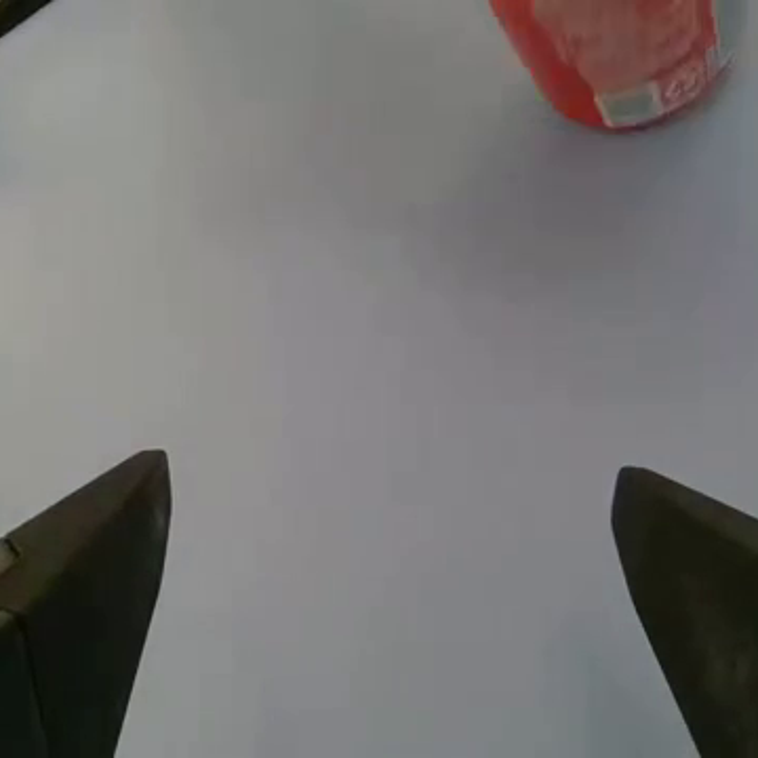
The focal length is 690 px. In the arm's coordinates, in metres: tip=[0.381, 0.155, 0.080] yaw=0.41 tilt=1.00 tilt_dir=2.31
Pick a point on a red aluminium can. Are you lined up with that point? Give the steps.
Red aluminium can: pixel (624, 60)
Where the gripper would land if it went straight down: (518, 601)
Offset right in the image ~ 0.057 m
Offset up in the image ~ 0.139 m
Image right, in the arm's axes = (cos(yaw), sin(yaw)) = (cos(0.41), sin(0.41)) = (0.917, 0.399)
Image up, in the arm's axes = (-sin(yaw), cos(yaw)) = (-0.399, 0.917)
Move = offset right * image right + offset up * image up = 0.057 * (0.917, 0.399) + 0.139 * (-0.399, 0.917) = (-0.003, 0.150) m
Target = tip + move = (0.381, 0.155) + (-0.003, 0.150) = (0.378, 0.305) m
Length of the move = sqrt((-0.003)**2 + 0.150**2) = 0.150 m
Lined up (within 0.02 m)? 0.150 >= 0.02, so no
